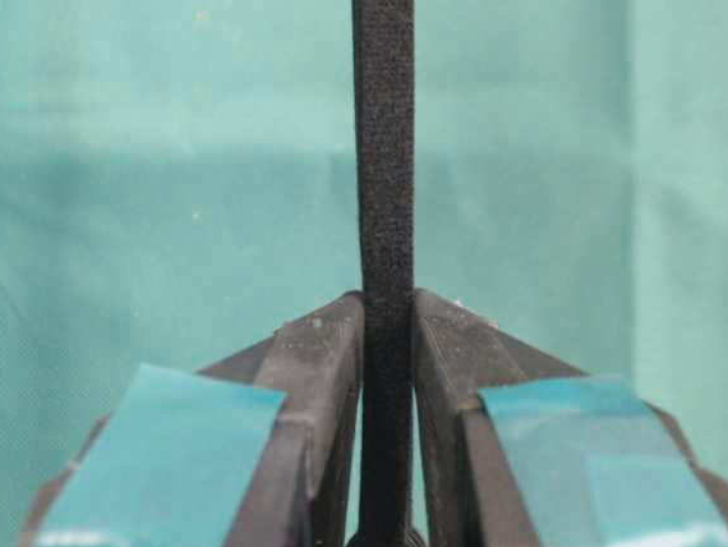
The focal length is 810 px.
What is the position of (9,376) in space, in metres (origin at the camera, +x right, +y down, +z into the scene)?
(-0.118, 0.034, 0.270)

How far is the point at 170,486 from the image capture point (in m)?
0.071

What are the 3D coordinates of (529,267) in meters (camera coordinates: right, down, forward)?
(0.057, -0.002, 0.281)

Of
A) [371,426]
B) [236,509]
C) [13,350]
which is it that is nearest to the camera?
[236,509]

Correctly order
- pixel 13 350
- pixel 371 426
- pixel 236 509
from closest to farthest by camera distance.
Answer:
pixel 236 509 < pixel 371 426 < pixel 13 350

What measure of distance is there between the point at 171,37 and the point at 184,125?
31 mm

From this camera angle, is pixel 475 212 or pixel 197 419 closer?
pixel 197 419

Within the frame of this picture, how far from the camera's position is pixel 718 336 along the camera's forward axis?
27.9cm

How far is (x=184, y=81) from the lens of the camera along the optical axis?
27.3cm

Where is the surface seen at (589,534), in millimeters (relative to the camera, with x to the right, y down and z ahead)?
(18, 21, 66)

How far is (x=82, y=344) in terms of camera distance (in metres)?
0.271

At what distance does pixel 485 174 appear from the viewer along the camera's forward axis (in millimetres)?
279

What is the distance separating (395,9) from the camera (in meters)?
0.124

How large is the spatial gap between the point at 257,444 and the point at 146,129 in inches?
8.51

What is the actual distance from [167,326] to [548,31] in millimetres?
164

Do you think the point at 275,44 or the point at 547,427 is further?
the point at 275,44

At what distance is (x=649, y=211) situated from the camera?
28.3 centimetres

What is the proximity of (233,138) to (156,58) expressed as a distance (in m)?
0.038

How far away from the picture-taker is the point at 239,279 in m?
0.269

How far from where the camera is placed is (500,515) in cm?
6.8

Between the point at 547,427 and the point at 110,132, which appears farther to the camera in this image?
the point at 110,132

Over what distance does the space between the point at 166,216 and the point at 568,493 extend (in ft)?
0.726

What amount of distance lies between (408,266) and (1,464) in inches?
7.52
